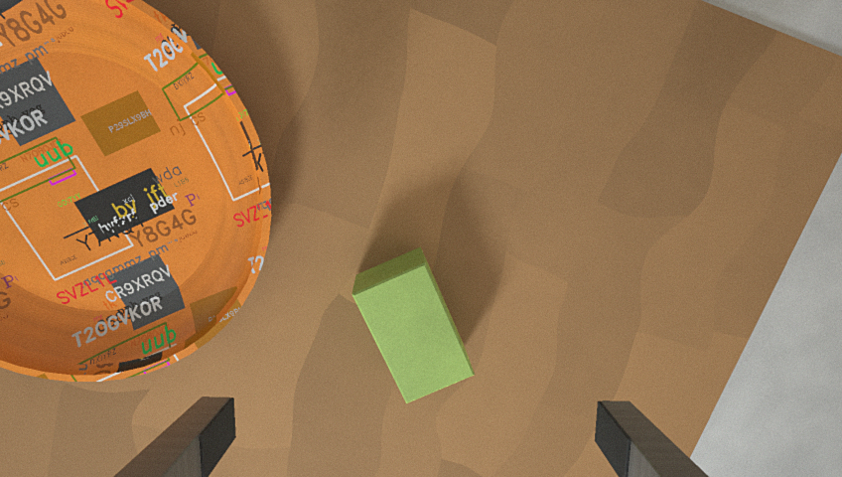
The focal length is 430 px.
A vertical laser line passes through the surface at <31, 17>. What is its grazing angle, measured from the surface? 61°.
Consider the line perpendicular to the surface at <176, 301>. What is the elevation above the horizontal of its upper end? 66°.
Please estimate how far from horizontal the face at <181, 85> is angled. 25°.
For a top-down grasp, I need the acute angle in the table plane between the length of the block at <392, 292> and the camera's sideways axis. 67°.
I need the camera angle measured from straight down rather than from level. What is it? 14°.
